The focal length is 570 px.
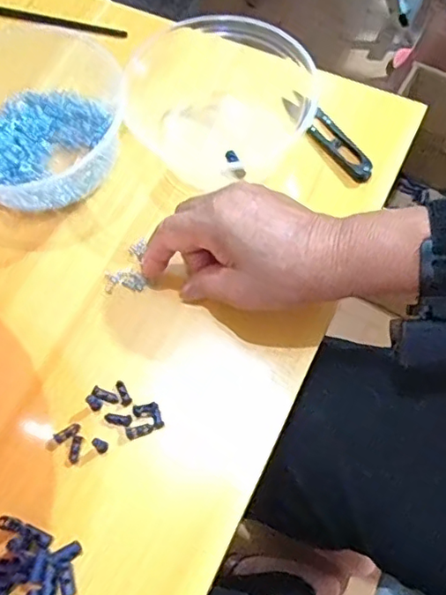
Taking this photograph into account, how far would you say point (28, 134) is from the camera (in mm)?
459

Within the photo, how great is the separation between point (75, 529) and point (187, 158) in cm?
27.7

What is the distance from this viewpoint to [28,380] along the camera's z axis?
38.8 cm

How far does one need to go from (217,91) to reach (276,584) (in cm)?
50.0

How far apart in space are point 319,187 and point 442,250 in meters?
0.207

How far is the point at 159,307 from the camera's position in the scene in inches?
15.79

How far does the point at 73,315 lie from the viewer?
40.6 cm

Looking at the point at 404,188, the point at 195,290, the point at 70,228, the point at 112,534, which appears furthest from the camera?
the point at 404,188

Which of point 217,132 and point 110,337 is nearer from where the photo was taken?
point 110,337

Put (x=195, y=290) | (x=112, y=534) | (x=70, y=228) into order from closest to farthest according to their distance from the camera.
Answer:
1. (x=112, y=534)
2. (x=195, y=290)
3. (x=70, y=228)

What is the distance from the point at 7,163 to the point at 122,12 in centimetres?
17.9

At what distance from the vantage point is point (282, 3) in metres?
1.197

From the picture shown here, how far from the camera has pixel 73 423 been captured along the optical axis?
14.53 inches

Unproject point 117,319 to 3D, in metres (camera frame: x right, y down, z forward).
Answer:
(-0.072, 0.016, 0.402)

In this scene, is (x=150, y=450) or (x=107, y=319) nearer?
(x=150, y=450)

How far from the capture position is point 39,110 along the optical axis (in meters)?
0.469

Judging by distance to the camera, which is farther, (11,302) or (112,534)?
(11,302)

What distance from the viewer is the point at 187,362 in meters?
0.383

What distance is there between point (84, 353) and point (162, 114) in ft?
0.670

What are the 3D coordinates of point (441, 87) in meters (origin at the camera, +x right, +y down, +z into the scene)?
(0.315, -0.302, 0.824)

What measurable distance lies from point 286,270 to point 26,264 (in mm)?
201

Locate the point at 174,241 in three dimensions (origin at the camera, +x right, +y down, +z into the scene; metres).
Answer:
(-0.030, -0.035, 0.365)

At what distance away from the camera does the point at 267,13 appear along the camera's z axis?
1.198 m
